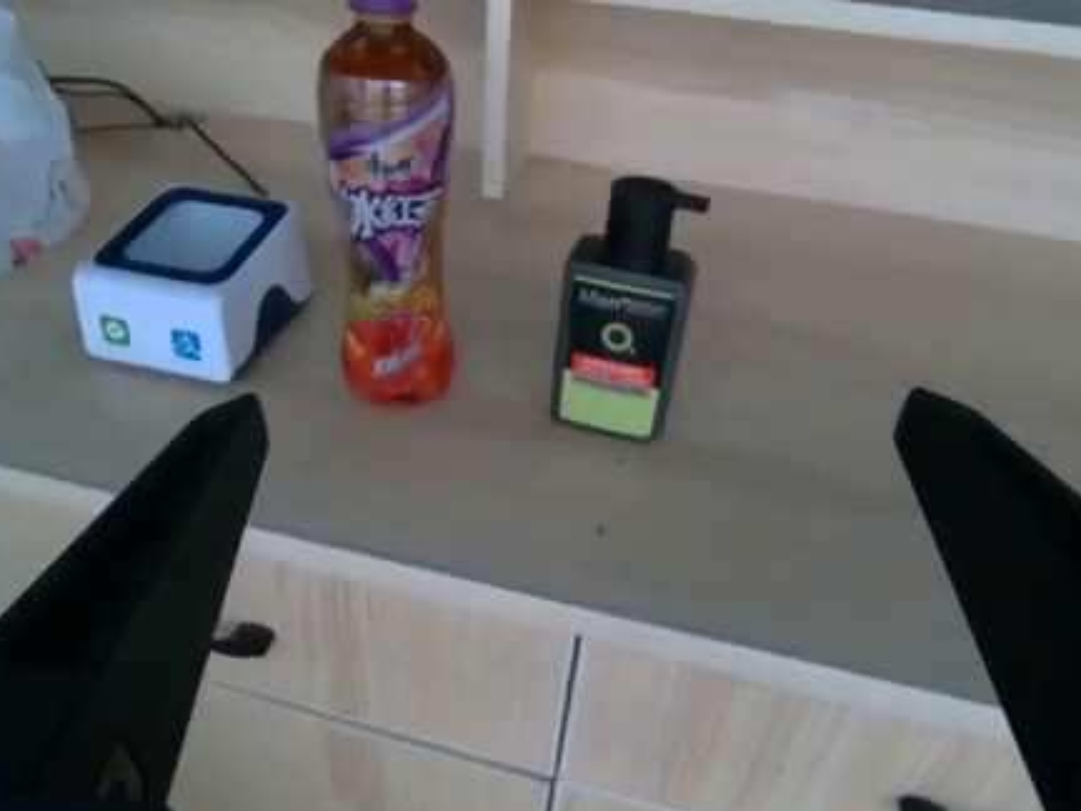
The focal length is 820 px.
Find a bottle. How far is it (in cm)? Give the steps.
Pixel: (391, 226)
Edges: (336, 202), (444, 202)
Size in the image = 444 - 336 = 108 px
Actual size ≈ 5.0 cm
Distance = focal length · actual size / size in the image = 820 · 5.0 / 108 = 38.0 cm
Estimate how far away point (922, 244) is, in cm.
66.1
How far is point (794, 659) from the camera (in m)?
0.349
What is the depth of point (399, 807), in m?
0.544
